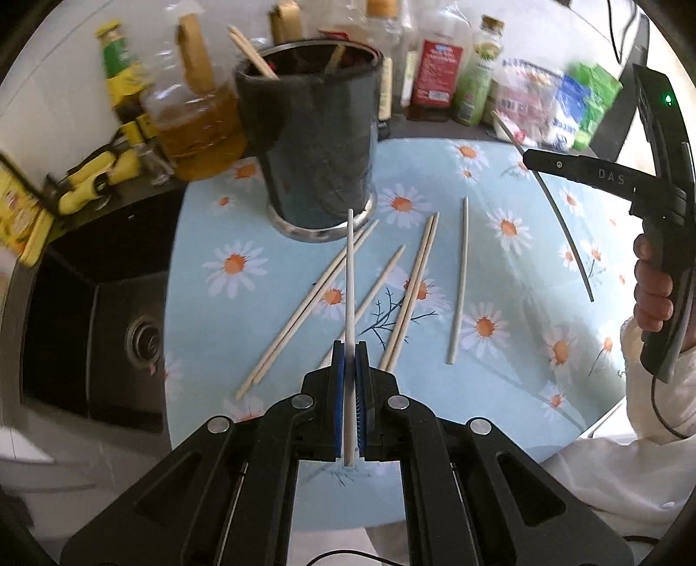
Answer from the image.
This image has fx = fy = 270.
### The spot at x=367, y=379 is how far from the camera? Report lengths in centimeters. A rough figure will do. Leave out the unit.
9

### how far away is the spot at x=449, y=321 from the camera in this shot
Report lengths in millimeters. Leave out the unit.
225

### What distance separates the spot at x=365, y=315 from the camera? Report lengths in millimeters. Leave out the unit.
227

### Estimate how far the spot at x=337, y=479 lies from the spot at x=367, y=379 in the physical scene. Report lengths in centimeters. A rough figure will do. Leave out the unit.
14

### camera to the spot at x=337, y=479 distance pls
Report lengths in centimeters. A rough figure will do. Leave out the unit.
17

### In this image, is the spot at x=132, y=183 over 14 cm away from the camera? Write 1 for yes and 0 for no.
1

